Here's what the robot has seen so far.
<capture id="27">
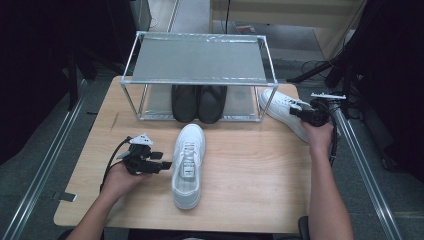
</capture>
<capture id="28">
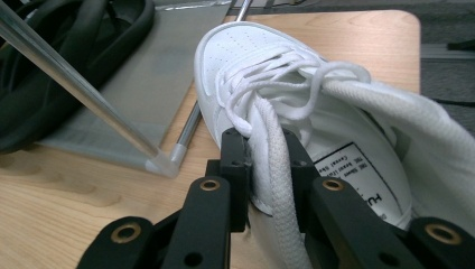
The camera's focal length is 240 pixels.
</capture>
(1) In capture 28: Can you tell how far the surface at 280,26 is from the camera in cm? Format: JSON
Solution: {"estimate_cm": 27.7}
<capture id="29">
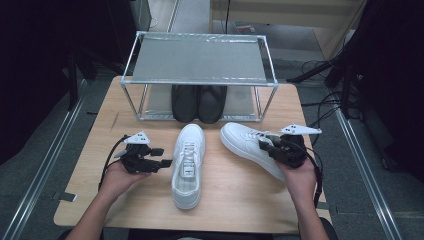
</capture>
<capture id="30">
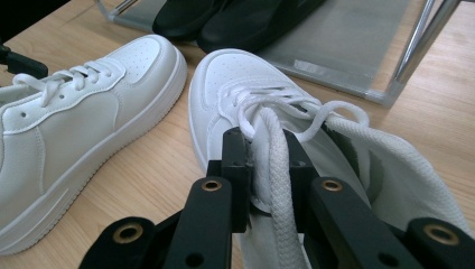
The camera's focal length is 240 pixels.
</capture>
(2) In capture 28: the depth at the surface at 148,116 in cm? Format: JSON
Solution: {"estimate_cm": 24.8}
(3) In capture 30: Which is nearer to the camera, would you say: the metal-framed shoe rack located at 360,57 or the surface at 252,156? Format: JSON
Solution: {"estimate": "surface at 252,156"}
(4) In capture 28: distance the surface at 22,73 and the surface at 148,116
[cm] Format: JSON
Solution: {"estimate_cm": 18.1}
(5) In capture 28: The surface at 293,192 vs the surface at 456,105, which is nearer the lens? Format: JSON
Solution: {"estimate": "surface at 293,192"}
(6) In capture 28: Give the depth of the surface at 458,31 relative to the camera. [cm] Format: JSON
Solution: {"estimate_cm": 98.1}
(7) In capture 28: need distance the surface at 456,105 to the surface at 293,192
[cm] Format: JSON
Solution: {"estimate_cm": 106.5}
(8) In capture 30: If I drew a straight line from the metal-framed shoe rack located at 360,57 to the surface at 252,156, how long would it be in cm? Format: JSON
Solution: {"estimate_cm": 25.8}
